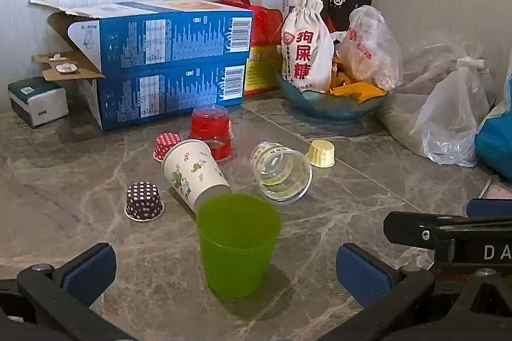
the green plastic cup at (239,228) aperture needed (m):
0.063
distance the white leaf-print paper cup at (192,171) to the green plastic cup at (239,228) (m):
0.112
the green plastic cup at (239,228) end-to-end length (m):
0.100
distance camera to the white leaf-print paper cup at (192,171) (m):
0.408
